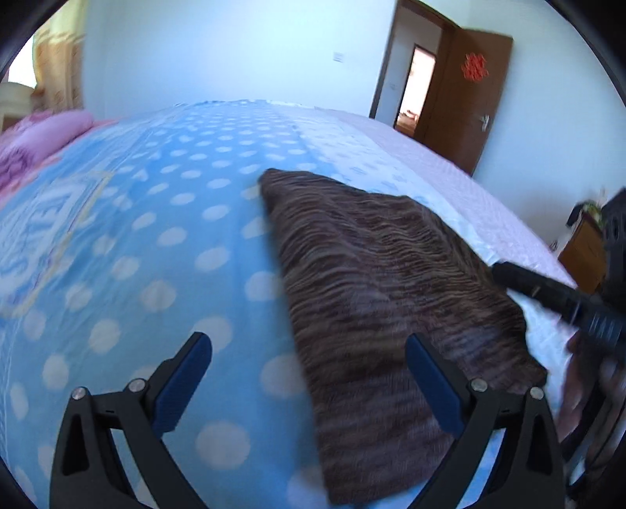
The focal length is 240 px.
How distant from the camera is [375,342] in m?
0.122

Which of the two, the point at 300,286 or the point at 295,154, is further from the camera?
the point at 295,154

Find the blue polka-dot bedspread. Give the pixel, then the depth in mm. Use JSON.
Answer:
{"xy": [157, 243], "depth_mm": 196}

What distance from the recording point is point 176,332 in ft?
0.462

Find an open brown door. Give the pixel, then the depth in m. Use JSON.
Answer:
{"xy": [470, 98], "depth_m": 1.460}

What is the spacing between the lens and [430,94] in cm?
191.5

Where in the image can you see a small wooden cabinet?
[583,251]

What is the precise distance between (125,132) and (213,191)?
21.57 inches

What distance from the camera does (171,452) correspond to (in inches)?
3.32

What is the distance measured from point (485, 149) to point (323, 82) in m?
1.624

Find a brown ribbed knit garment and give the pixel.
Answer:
[376,298]

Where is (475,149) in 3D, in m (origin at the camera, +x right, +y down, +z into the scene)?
(1.605, -1.104, 1.634)

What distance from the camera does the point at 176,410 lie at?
0.066 metres

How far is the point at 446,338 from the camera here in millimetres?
152

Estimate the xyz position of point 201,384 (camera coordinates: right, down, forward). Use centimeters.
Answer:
(-6.2, 7.0, 11.9)

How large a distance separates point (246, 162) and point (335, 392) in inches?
13.72

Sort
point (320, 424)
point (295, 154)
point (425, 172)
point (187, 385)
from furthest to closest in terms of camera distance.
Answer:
point (425, 172)
point (295, 154)
point (320, 424)
point (187, 385)

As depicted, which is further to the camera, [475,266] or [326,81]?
[326,81]

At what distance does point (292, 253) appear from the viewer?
0.177 m

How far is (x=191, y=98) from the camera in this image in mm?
1426

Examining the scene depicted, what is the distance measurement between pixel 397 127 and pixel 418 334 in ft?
17.289
